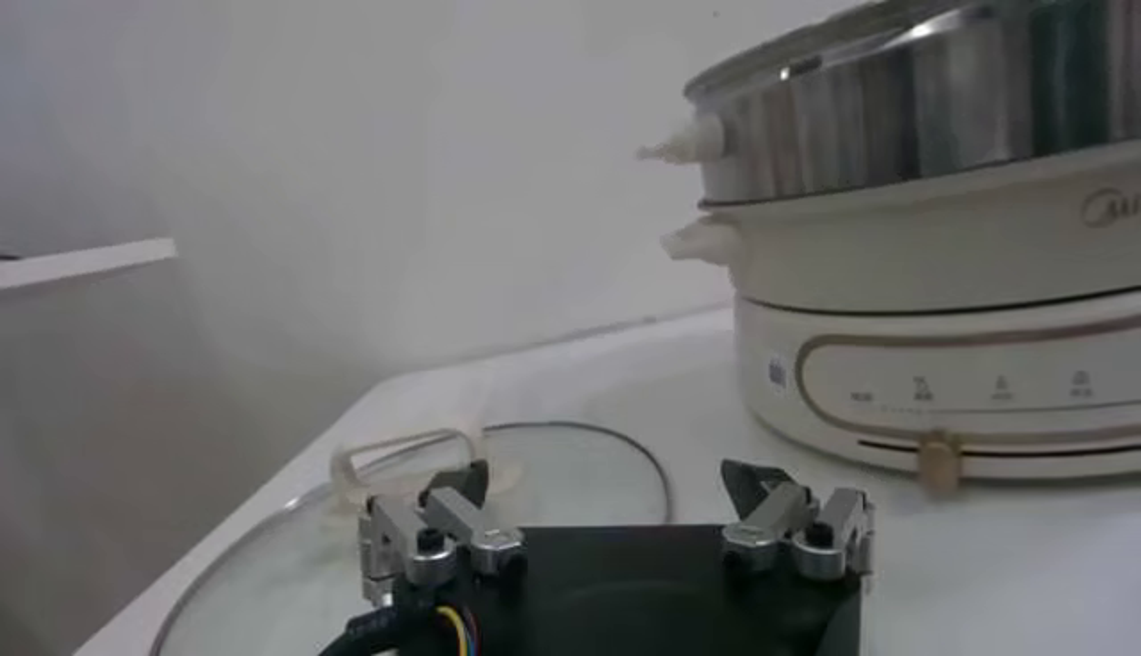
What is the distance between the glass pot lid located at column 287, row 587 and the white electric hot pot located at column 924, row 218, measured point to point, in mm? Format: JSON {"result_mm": 378}
